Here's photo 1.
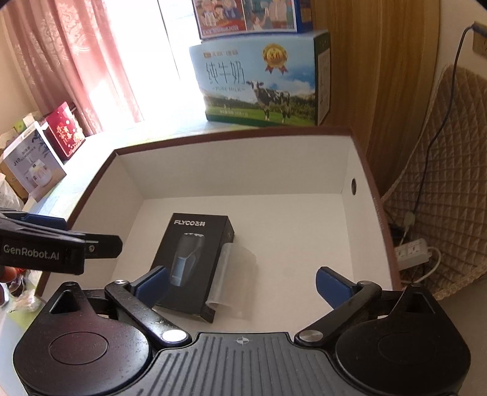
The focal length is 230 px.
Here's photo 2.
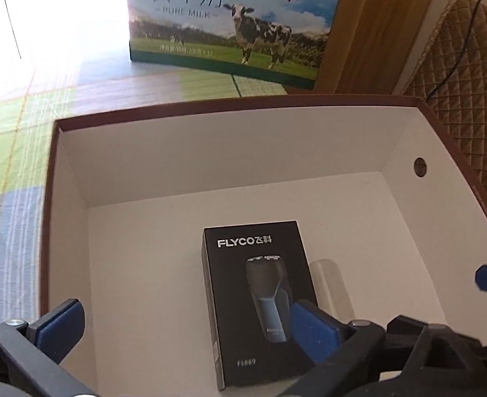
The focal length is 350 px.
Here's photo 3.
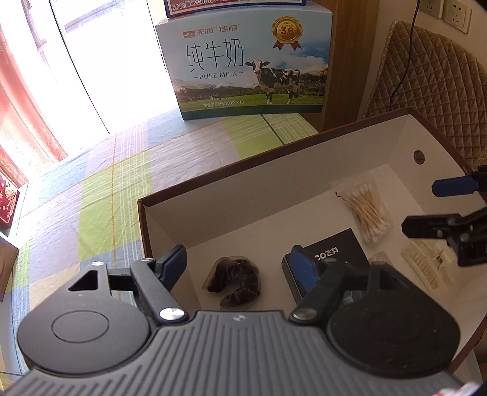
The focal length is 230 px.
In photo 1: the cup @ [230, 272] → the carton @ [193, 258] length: 1.8 inches
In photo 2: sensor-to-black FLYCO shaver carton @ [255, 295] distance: 10.0 inches
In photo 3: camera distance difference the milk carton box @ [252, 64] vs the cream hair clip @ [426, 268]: 5.3 inches
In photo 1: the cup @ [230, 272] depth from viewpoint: 9.5 inches
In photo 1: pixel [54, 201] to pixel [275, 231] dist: 22.6 inches
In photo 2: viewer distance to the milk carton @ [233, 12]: 16.1 inches
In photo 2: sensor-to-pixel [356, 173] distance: 15.8 inches
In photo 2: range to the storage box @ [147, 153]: 11.3 inches
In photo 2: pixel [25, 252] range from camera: 11.3 inches
